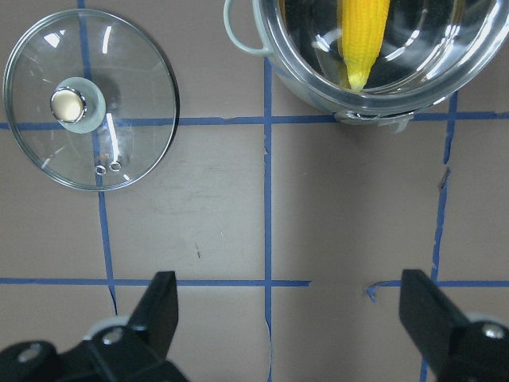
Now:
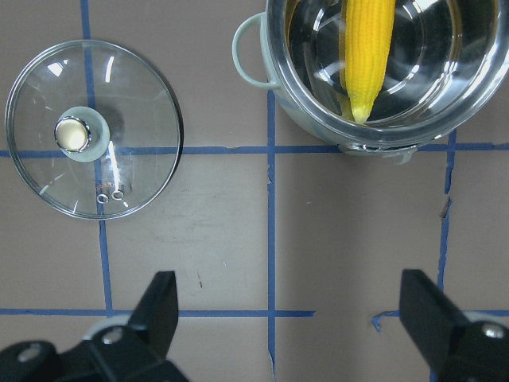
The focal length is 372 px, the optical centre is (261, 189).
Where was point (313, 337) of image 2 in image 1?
[310, 307]
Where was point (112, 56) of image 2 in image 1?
[107, 26]
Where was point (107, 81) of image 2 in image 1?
[104, 52]
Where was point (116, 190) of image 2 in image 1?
[114, 161]
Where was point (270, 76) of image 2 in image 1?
[263, 42]
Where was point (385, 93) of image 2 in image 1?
[383, 60]
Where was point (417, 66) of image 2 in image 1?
[417, 31]
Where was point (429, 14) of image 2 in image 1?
out of view
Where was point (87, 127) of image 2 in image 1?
[83, 98]
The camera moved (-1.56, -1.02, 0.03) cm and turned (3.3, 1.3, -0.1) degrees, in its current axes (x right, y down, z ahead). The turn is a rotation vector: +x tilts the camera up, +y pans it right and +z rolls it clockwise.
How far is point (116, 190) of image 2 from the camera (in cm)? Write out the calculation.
In image 1: (114, 161)
Lens distortion: small
Without the rotation = (114, 161) rotated by (-3.3, -1.3, 0.1) degrees = (105, 182)
Disparity in x = 105 - 116 = -11 px
Pixels from centre = 105 - 261 = -156 px
Depth = (focal length * move right - pixels from centre * move ahead) / disparity = (372 * (-1.56) - (-156) * 0.03) / (-11) = (-580.32 - (-4.68)) / (-11) = -575.64 / (-11) = 52.3 cm
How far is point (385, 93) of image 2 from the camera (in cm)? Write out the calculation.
In image 1: (383, 60)
Lens distortion: small
Without the rotation = (383, 60) rotated by (-3.3, -1.3, 0.1) degrees = (372, 85)
Disparity in x = 372 - 385 = -13 px
Pixels from centre = 372 - 261 = 111 px
Depth = (focal length * move right - pixels from centre * move ahead) / disparity = (372 * (-1.56) - 111 * 0.03) / (-13) = (-580.32 - 3.33) / (-13) = -583.65 / (-13) = 44.9 cm
